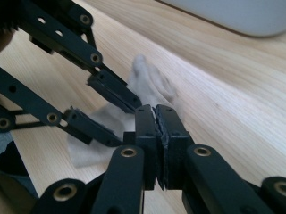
what's the real distance the cloth seen at (148,82) to point (236,110)
Tell me briefly.
=> It comes to 7.1cm.
Give me the range from the camera to the cloth seen at (148,82). Tell me briefly.
=> Close to 13.1cm.
How much extra depth does point (153,60) have over point (228,68)? Tell me briefly.
=> 2.7cm, approximately.
Please tell me the depth of point (204,22) as seen from the camera. Tell me briefly.
=> 18.9cm, roughly.
